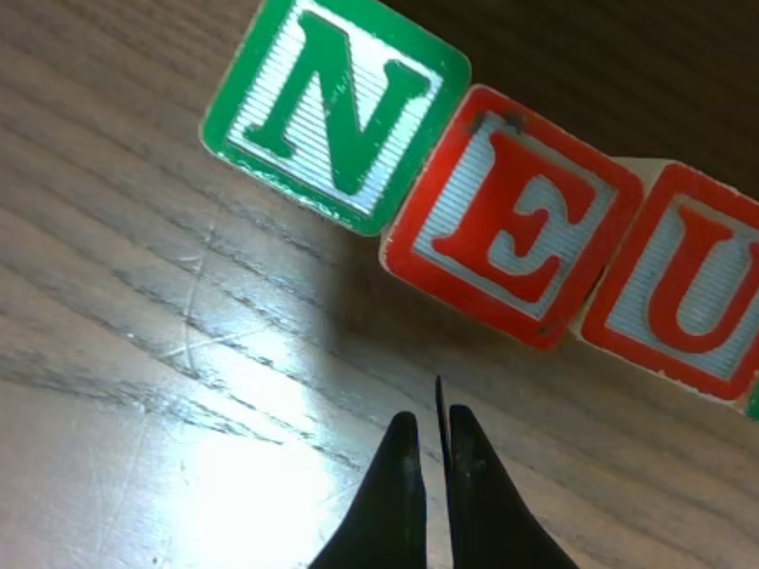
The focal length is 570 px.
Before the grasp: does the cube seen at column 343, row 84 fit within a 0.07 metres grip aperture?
yes
